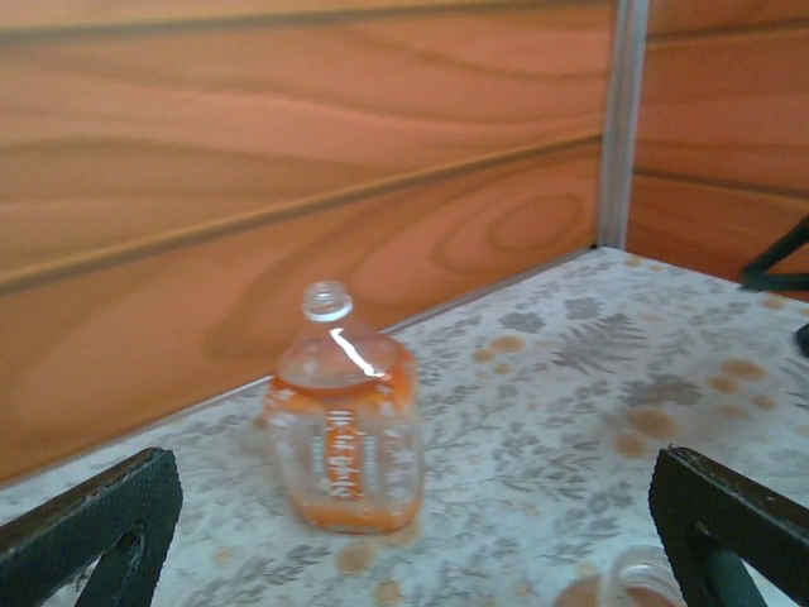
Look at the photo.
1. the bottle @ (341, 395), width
I'd estimate 0.105 m.
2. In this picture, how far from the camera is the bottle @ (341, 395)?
Approximately 0.330 m.
